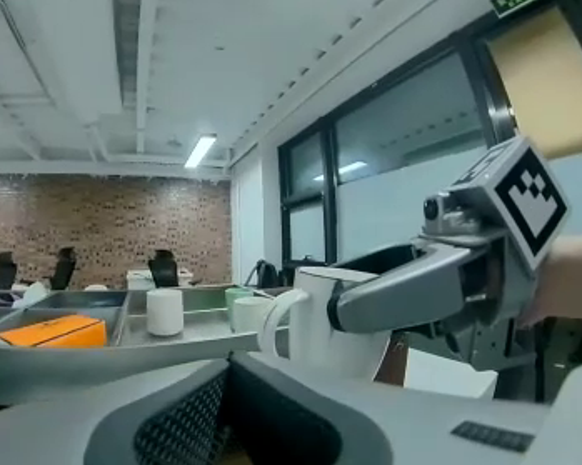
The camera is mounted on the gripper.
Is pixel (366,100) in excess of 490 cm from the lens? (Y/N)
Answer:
N
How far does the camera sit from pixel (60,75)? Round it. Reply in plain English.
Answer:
Looks like 125 cm.
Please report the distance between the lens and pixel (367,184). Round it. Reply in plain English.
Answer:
256 cm, roughly.
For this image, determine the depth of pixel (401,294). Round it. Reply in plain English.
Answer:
Its depth is about 12 cm.
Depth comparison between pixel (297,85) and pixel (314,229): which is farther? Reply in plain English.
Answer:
Pixel (314,229) is farther.
